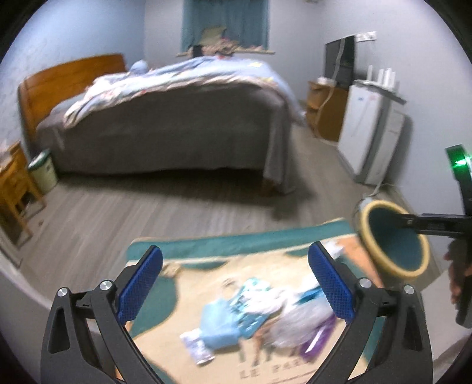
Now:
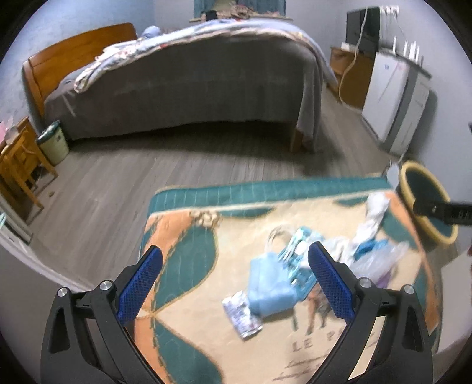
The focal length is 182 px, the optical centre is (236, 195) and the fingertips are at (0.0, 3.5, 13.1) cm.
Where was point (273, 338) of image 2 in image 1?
[224, 367]
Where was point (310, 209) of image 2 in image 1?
[261, 262]
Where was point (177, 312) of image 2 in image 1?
[147, 341]
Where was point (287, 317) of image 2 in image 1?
[235, 351]
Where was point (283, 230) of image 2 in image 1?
[234, 281]
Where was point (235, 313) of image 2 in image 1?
[191, 345]
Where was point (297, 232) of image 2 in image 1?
[246, 282]
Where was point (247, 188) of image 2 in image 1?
[207, 243]
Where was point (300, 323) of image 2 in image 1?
[247, 357]
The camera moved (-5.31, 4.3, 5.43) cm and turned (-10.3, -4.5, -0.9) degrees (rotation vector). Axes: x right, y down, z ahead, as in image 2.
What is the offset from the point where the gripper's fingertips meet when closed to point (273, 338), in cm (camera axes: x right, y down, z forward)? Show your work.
In image 1: (224, 367)
Lens distortion: too large to triangulate
Estimated depth ≈ 17.1 cm
Right of the camera ≈ 4.7 cm
Down from the camera ≈ 17.8 cm
Offset = (right, down, depth) - fingertips = (4.7, 17.8, 17.1) - (0.0, 3.5, 13.1) = (4.7, 14.3, 4.0) cm
If I closed now, would that point be between the fingertips? no
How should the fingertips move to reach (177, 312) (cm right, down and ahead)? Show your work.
In image 1: (147, 341)
Lens distortion: too large to triangulate
Estimated depth ≈ 19.2 cm
Right of the camera ≈ -7.7 cm
Down from the camera ≈ 15.2 cm
Offset = (right, down, depth) - fingertips = (-7.7, 15.2, 19.2) - (0.0, 3.5, 13.1) = (-7.7, 11.7, 6.1) cm
If I closed now, would that point be between the fingertips? no
